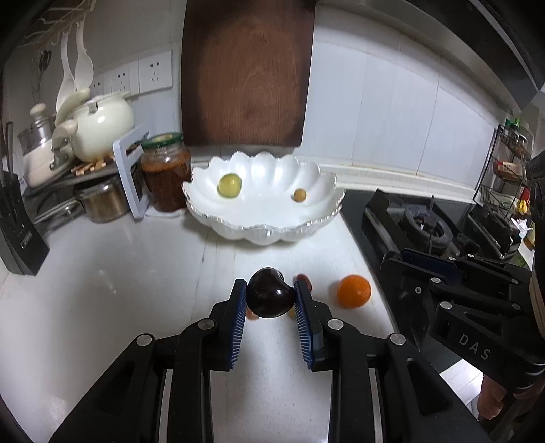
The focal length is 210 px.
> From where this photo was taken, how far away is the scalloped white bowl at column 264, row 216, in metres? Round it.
0.38 metres, roughly.
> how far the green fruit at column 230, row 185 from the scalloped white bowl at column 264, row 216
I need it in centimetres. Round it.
The distance is about 9 centimetres.
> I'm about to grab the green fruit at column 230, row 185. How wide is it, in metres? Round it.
Roughly 0.05 metres.
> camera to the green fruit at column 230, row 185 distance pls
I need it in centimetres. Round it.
Roughly 39 centimetres from the viewpoint.
